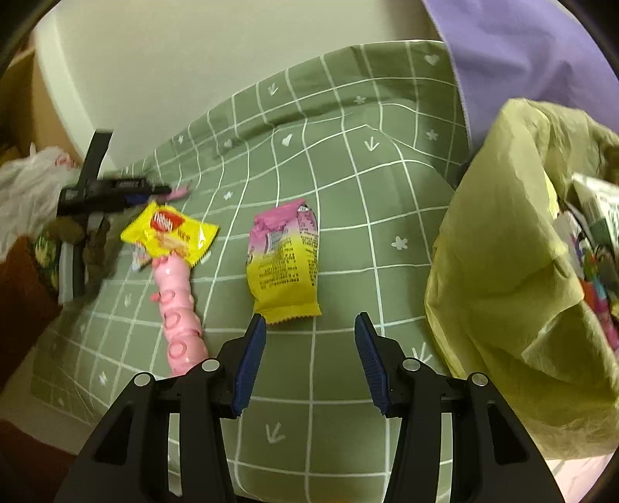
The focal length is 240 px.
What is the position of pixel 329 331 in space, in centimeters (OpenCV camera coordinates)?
(1.3, 4.9, 15.9)

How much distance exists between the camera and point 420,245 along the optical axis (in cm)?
18.4

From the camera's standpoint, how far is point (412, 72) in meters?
0.179

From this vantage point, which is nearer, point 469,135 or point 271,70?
point 469,135

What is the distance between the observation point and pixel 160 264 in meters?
0.188

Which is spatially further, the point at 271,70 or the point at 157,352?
the point at 271,70

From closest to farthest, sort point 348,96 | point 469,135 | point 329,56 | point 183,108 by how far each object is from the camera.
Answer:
point 469,135 → point 329,56 → point 348,96 → point 183,108

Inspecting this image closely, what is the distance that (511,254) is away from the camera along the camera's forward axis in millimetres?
70

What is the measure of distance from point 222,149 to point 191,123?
0.268ft

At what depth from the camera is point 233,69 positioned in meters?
0.243

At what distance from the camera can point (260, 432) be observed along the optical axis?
0.123m

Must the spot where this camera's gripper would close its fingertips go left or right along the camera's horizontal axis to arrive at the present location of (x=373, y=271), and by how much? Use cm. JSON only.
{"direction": "right", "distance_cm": 4.9}

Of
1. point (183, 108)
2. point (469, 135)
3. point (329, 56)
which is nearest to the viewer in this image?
point (469, 135)

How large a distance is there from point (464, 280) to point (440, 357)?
0.168 ft

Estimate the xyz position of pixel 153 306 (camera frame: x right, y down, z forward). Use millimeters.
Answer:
(-158, 47, 203)

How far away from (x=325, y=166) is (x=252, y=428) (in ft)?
0.783

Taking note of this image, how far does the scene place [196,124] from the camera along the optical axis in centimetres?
29.9

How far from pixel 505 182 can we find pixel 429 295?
8.1 cm

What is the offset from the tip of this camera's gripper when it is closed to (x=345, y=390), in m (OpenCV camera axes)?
(0.021, 0.045, 0.003)

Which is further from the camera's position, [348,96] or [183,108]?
[183,108]

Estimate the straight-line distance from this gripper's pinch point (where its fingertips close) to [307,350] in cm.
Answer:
3.6

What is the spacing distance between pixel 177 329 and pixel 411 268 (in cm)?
18.4

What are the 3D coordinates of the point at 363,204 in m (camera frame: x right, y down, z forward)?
(0.050, -0.052, 0.214)

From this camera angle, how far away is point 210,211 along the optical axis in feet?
0.909

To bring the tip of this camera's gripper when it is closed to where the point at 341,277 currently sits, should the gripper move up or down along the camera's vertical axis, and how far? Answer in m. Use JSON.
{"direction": "up", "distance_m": 0.023}

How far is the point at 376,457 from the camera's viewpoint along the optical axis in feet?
0.331

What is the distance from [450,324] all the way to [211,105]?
39.6 centimetres
